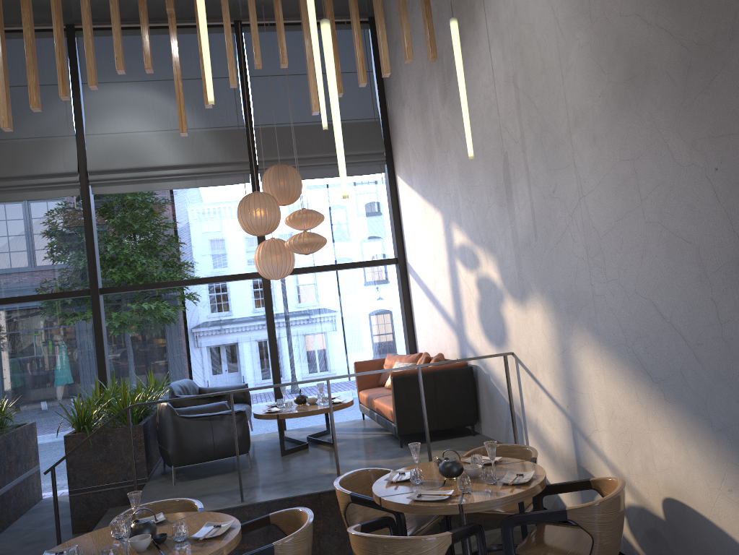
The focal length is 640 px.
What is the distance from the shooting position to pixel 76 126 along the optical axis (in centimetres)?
791

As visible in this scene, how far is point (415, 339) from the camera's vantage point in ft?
27.9

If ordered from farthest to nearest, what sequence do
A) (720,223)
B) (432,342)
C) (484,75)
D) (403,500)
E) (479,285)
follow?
1. (432,342)
2. (479,285)
3. (484,75)
4. (403,500)
5. (720,223)

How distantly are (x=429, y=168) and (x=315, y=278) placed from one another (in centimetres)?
231

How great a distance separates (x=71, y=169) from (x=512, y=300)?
5640 mm

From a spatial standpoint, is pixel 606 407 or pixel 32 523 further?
pixel 32 523

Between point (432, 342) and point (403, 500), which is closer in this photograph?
point (403, 500)

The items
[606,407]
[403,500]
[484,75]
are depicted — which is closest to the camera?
[403,500]

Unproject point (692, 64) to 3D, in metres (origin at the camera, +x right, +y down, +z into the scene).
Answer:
(1.54, -1.01, 3.04)

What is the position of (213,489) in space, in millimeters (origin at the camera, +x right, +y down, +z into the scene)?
(-1327, 1799, 5437)

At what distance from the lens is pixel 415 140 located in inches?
298

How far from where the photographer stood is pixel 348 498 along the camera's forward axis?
13.7ft

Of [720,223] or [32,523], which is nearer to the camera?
[720,223]

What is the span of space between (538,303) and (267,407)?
353 cm

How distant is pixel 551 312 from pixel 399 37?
452cm

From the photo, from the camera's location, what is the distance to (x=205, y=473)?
6.11 meters

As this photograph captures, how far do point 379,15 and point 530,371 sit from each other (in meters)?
3.44

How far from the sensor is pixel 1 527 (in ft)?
20.4

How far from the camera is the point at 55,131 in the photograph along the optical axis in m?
7.87

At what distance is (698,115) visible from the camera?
3041 millimetres

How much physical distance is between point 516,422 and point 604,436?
55.6 inches

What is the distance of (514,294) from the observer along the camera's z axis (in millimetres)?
5295

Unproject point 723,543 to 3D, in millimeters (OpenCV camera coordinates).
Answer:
(1757, 1316, 3176)
